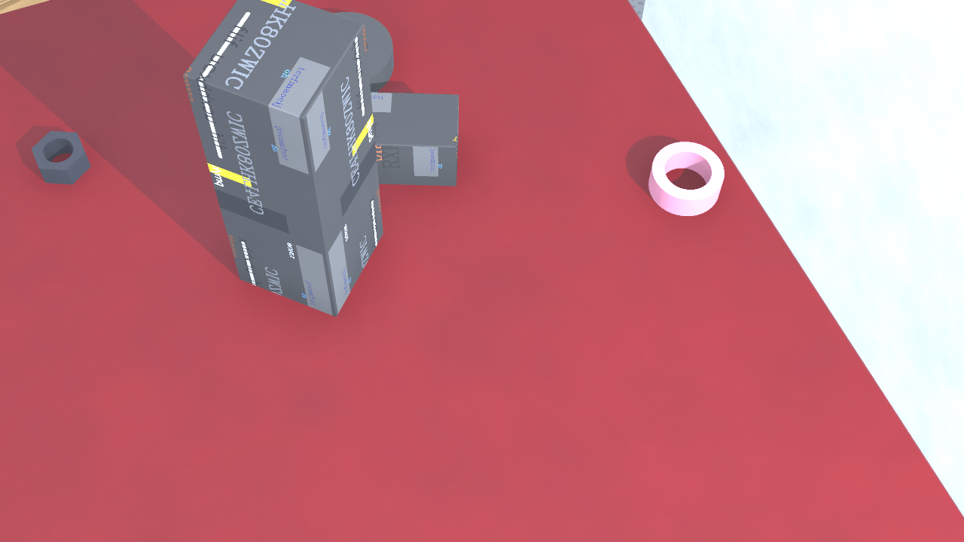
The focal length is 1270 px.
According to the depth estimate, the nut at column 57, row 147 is eight hundred seventy-six millimetres from the camera.
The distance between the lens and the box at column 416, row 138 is eight hundred thirty-nine millimetres.
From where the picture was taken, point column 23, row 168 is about eight hundred seventy-six millimetres away.
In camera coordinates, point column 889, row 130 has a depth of nine hundred forty-two millimetres.
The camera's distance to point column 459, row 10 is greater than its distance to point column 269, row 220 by two hundred twelve millimetres.
